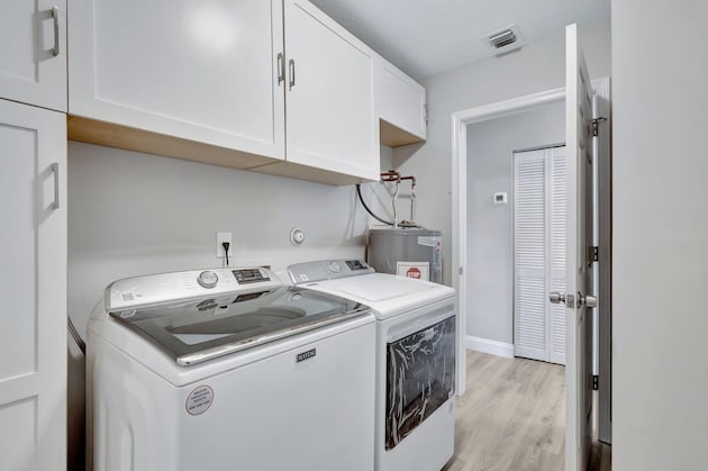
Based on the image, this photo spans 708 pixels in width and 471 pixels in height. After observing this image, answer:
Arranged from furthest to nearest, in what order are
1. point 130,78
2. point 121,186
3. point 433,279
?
point 433,279 > point 121,186 > point 130,78

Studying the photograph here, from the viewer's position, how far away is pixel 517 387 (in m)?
2.60

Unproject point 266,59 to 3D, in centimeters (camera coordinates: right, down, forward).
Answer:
(-38, -78, 140)

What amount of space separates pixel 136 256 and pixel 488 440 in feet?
7.13

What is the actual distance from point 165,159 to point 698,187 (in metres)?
1.67

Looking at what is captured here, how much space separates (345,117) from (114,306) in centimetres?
138

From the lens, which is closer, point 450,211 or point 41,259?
point 41,259

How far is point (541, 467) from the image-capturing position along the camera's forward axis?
1726 millimetres

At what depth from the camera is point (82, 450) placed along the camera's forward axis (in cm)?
121

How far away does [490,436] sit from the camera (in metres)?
1.99

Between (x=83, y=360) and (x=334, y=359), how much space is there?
3.28 ft

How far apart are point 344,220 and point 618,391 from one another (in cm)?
175

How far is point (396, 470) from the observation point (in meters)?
1.35

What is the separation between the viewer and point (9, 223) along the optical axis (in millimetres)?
815

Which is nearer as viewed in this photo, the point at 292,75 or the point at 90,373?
the point at 90,373

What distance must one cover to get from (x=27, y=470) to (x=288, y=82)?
157 centimetres

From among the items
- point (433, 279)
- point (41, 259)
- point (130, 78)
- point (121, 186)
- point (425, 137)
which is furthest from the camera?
point (425, 137)

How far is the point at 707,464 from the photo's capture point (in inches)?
15.6

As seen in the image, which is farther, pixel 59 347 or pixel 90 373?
pixel 90 373

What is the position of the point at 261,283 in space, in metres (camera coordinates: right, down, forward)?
(-0.44, 0.23, 1.54)

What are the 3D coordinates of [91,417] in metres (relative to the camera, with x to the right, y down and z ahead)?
(-0.89, 0.62, 1.09)

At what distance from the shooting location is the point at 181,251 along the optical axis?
1481 mm

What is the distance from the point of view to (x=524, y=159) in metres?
3.16
